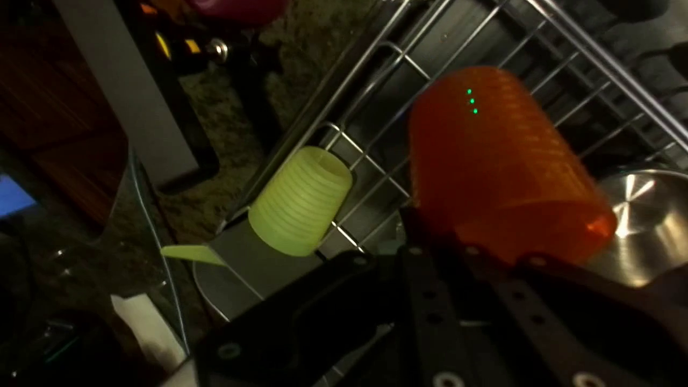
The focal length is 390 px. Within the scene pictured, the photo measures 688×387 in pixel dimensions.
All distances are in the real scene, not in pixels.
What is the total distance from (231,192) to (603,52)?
1.439 ft

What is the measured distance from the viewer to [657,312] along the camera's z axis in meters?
0.097

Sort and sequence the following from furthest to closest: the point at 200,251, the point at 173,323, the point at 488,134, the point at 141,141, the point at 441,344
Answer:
the point at 173,323 > the point at 200,251 > the point at 141,141 > the point at 488,134 > the point at 441,344

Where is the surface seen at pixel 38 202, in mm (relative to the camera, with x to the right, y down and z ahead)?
(-589, 15, 756)

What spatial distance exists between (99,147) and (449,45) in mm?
877

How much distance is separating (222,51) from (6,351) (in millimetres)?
963

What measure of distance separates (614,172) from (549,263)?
0.197m

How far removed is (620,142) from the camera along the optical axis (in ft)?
0.998

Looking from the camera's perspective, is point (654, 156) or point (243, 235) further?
point (243, 235)

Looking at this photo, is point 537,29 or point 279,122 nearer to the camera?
point 537,29

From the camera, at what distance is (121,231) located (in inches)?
26.29

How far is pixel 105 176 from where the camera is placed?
86.1cm

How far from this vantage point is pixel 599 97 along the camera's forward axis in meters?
0.297

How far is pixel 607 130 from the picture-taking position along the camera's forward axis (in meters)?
0.306

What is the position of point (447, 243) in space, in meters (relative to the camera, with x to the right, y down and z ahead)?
(0.036, 0.017, 0.141)

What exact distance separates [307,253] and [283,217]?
0.167 feet

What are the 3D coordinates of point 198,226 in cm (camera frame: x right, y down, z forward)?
(-22.1, 4.7, 58.7)

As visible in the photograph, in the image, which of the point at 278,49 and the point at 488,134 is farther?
the point at 278,49

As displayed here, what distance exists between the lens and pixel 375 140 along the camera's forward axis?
369 millimetres

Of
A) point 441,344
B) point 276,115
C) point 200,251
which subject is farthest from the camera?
point 276,115

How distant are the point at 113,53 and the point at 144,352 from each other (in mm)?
727

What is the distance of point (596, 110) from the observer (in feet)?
0.995

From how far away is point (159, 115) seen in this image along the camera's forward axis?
0.233m
